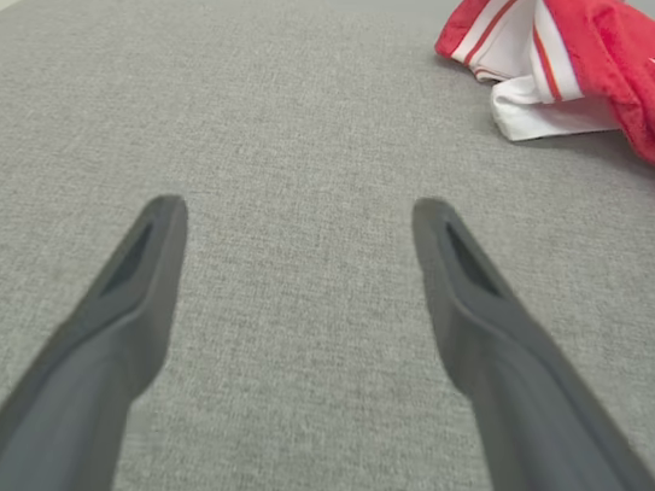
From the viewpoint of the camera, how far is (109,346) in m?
0.07

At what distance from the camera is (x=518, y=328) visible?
0.08 m

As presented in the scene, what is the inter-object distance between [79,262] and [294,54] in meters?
0.19

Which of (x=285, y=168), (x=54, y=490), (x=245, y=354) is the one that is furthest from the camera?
(x=285, y=168)

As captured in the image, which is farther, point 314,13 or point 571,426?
point 314,13

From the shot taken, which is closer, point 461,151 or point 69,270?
point 69,270

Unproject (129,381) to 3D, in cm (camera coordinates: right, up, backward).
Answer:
(-2.6, -1.8, -7.9)

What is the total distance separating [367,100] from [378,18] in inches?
5.11

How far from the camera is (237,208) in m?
0.24

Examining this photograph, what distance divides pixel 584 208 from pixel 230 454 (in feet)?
0.59

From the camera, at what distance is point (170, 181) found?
0.820 feet

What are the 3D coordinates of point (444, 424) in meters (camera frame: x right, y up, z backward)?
(0.035, -0.054, -0.188)

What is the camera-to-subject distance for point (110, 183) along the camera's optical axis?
24.7cm

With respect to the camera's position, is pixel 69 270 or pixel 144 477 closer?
pixel 144 477

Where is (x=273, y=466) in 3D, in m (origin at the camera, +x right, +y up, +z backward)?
(-0.015, -0.062, -0.176)

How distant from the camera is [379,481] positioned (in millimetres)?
175

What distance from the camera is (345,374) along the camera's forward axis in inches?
7.67

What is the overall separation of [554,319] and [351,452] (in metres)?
0.09

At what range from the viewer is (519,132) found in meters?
0.29

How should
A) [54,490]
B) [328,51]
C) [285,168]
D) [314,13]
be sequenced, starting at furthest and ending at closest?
[314,13] → [328,51] → [285,168] → [54,490]

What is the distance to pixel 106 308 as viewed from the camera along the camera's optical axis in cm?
7.9

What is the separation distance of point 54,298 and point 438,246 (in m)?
0.16

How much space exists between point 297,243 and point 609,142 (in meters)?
0.18
